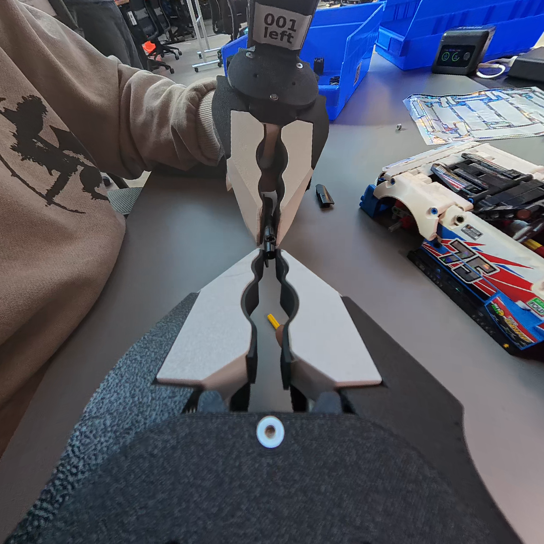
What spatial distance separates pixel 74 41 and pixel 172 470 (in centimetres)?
43.1

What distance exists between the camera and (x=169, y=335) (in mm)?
77

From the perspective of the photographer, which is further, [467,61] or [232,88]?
[467,61]

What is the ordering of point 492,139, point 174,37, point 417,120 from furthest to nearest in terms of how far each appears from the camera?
1. point 174,37
2. point 417,120
3. point 492,139

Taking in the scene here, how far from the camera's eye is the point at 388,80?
0.47 metres

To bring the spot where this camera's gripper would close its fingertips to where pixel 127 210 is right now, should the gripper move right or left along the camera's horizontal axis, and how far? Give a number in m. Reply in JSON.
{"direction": "left", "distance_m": 0.206}

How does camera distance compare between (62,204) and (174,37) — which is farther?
(174,37)

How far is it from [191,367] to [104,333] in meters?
0.19

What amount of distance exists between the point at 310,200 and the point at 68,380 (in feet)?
0.94

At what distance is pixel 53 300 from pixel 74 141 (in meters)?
0.18

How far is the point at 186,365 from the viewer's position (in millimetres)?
67

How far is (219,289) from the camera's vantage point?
98 millimetres

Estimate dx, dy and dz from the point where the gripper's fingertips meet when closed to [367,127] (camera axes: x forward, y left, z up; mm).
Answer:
(211, -153, 216)

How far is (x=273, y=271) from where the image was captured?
21.9 centimetres

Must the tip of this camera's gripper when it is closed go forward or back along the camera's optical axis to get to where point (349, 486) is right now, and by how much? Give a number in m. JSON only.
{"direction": "back", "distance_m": 0.111}

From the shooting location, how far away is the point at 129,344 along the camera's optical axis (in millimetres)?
192

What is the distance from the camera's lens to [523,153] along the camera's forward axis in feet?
0.90

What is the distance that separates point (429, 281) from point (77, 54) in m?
0.44

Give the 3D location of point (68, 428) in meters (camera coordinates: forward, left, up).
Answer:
(0.160, 0.142, -0.109)

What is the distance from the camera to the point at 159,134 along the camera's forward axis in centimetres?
30.2

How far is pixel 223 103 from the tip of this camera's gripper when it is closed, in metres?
0.12

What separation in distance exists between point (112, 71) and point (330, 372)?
0.42 meters

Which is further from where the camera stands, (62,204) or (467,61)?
(467,61)

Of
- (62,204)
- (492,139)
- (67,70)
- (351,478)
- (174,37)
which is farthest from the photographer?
(174,37)

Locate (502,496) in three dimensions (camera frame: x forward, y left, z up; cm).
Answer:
(11.5, -11.6, -11.3)

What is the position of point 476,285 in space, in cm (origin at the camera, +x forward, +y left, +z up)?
(16.7, -15.0, -1.0)

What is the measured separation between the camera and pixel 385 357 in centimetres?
7.0
